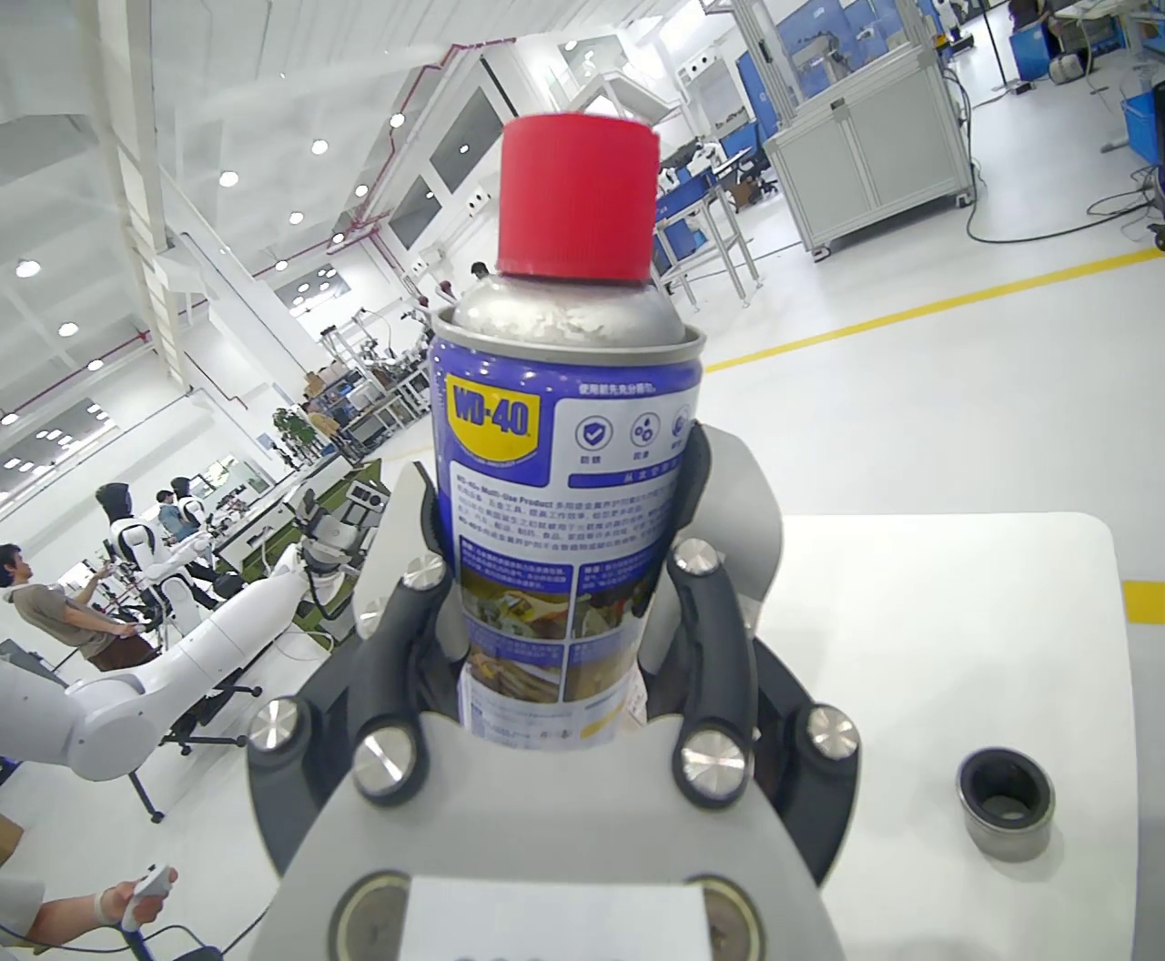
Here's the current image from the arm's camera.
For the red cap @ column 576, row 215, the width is 30 millimetres.
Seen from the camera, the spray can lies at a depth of 78 millimetres.
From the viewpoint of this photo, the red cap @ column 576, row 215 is 78 millimetres away.
